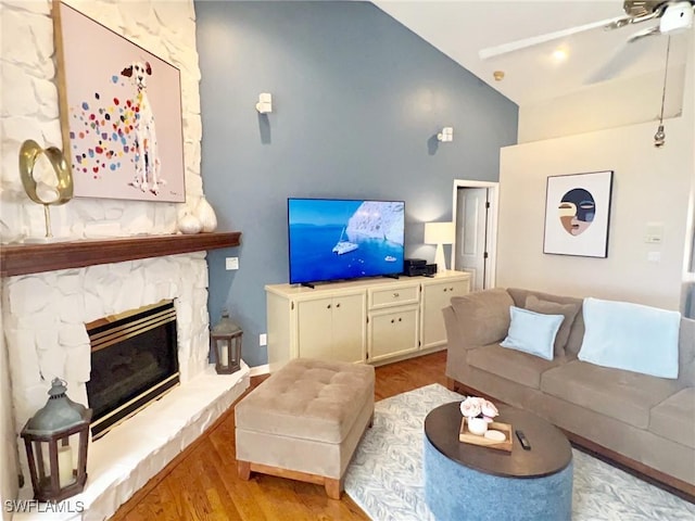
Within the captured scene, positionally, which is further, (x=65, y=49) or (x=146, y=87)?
(x=146, y=87)

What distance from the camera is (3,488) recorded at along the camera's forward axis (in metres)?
1.62

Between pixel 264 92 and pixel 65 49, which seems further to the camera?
pixel 264 92

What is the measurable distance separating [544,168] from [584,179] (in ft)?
1.74

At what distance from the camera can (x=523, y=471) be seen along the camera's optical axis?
1629 mm

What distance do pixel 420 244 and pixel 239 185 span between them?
2268mm

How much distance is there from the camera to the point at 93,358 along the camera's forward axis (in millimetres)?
2287

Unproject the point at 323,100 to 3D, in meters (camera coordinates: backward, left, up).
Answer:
(-3.80, 0.24, 1.57)

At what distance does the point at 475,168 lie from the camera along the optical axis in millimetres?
5047

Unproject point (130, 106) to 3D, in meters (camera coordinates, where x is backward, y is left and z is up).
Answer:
(-2.41, 1.35, 0.96)

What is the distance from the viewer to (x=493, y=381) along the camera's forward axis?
9.52ft

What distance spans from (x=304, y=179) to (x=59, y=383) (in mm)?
2549

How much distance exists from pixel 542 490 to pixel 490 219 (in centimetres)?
425

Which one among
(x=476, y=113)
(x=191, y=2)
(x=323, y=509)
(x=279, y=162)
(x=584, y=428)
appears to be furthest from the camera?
(x=476, y=113)

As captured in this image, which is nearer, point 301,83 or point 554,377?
point 554,377

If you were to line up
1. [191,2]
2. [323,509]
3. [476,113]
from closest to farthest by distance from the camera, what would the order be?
[323,509], [191,2], [476,113]

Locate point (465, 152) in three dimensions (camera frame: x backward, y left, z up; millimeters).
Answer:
(-4918, -1493, 1369)

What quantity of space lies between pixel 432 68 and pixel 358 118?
1242 millimetres

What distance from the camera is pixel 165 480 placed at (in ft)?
7.16

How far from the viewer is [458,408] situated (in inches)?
85.0

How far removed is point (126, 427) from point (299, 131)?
2743mm

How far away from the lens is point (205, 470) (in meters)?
2.28

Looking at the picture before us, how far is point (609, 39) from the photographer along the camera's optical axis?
3857 millimetres
